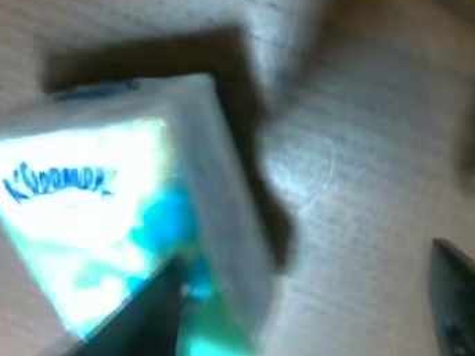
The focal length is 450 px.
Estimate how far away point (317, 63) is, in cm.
9.7
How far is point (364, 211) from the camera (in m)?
0.116
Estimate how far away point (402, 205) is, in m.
0.113
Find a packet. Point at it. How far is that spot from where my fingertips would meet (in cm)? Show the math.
Where the fingertips would meet: at (294, 283), depth: about 9.5 cm
Packet: at (100, 168), depth: about 8.5 cm
Forward = object depth - fingertip depth = 8.5 - 9.5 = -1.0 cm
Right of the fingertips: about -3.7 cm
Down from the fingertips: about -2.5 cm
Total distance = sqrt(forward^2 + right^2 + down^2) = sqrt((-1.0)^2 + (-3.7)^2 + (-2.5)^2) = 4.6 cm
